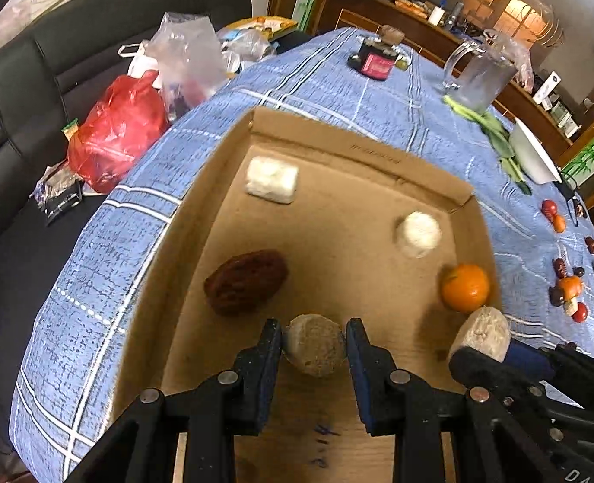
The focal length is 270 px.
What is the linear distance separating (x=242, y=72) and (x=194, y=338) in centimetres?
28.6

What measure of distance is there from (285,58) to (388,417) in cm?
37.9

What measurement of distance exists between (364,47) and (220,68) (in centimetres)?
44.2

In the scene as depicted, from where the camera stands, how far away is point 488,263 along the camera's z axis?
0.544 ft

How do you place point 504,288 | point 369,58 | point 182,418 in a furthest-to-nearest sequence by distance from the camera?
point 369,58
point 504,288
point 182,418

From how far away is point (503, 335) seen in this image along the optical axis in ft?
0.33

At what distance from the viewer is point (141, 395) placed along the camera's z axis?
64mm

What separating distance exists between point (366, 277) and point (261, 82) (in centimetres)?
23.3

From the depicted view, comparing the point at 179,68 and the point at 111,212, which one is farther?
the point at 179,68

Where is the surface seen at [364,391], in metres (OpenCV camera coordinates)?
(0.021, 0.048, 0.074)

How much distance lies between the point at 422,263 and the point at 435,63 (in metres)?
0.96

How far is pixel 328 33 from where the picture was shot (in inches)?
16.23

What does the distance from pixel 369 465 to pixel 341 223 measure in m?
0.16

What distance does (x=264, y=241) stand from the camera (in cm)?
16.5

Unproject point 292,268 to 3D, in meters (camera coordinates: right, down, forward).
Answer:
(-0.003, 0.016, 0.159)

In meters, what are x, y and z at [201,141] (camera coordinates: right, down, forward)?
(-0.076, -0.079, 0.190)

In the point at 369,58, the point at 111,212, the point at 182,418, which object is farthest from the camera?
the point at 369,58

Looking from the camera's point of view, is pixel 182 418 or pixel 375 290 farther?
pixel 375 290

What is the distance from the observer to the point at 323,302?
0.499 ft

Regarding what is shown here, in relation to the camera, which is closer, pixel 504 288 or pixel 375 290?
pixel 375 290

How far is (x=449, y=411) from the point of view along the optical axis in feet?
0.18

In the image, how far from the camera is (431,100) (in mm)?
360

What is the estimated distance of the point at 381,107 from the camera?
0.29 metres
